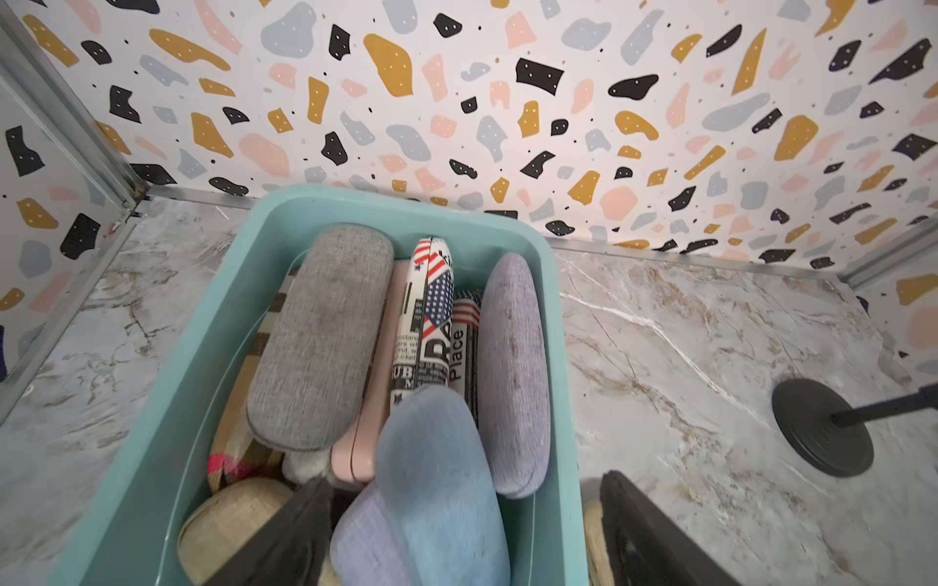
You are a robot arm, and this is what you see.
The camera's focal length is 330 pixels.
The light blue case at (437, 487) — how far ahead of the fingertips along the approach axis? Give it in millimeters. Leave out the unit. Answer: 41
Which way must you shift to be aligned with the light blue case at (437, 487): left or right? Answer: left
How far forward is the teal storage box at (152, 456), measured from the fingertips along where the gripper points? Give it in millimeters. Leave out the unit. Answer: 50
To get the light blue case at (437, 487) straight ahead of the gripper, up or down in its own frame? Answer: down
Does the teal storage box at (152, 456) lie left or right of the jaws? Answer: left
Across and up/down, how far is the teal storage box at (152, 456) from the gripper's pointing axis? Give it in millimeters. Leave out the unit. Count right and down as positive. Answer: -153, 47
